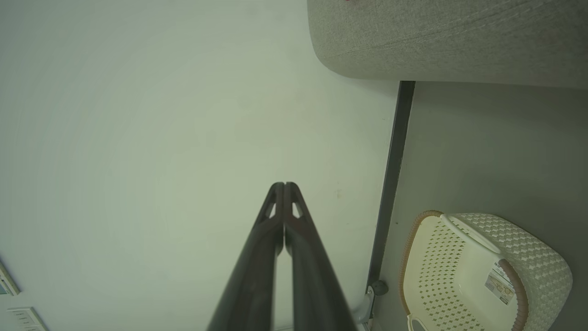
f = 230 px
Input: How far does the surface at (x=100, y=263) lie from the point of view of this shot?
A) 337 millimeters B) 972 millimeters C) 480 millimeters D) 683 millimeters
Output: D) 683 millimeters
Input: How far away does the surface at (x=432, y=63) sit from the point where this was shot?
A) 206 millimeters B) 322 millimeters
Output: A) 206 millimeters
Input: Depth of the surface at (x=319, y=160) from the viewer?
A) 674 millimeters B) 452 millimeters
Output: A) 674 millimeters
Input: Does the camera see the surface at (x=468, y=61) at a greater distance than the surface at (x=125, y=128)?
A) Yes B) No
Output: B) No
Input: Along the viewing direction, how far away is the surface at (x=134, y=62)?
A) 483 millimeters B) 1000 millimeters
Output: A) 483 millimeters
Input: depth from camera for the surface at (x=159, y=51)
A) 302 millimeters B) 482 millimeters
Output: B) 482 millimeters
Input: Straight-line distance, the surface at (x=134, y=62) to the surface at (x=432, y=63)?
A) 571 millimeters B) 340 millimeters
Output: A) 571 millimeters
